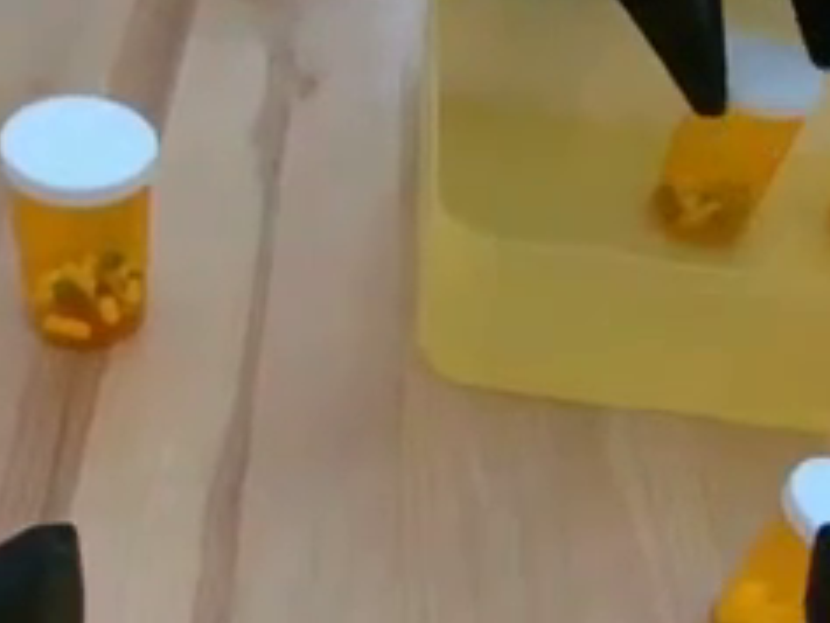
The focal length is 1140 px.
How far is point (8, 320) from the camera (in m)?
0.364
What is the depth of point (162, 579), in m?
0.305
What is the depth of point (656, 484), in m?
0.350
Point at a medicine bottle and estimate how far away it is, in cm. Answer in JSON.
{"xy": [75, 141], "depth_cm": 32.3}
